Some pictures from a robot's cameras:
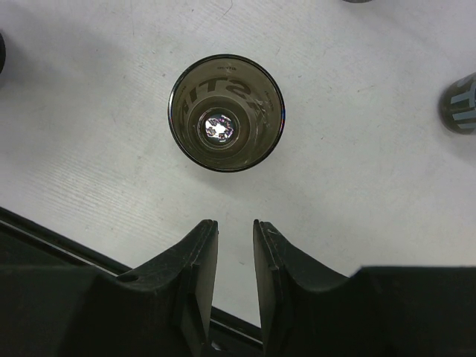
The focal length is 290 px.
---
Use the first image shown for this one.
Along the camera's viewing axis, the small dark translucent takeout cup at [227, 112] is 12.1in out.
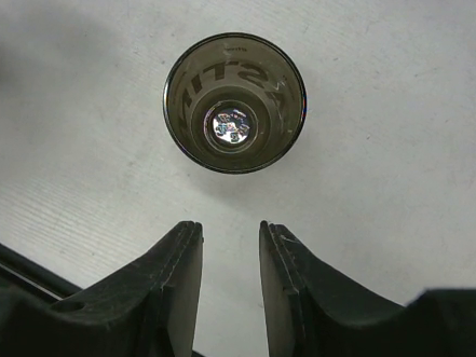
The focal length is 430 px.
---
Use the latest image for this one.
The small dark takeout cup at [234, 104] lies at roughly 13.8in from the camera.
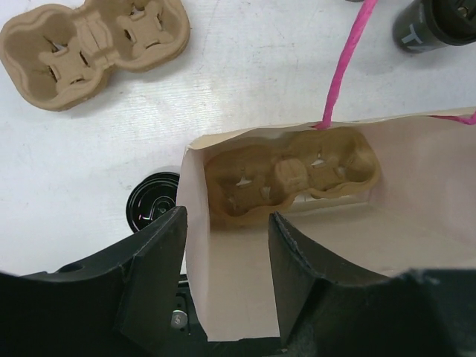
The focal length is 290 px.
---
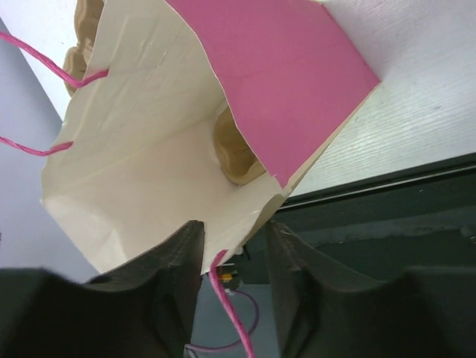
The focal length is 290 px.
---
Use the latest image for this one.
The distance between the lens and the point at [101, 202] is 10.8in.
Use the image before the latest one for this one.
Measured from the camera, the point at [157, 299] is 3.9in away.
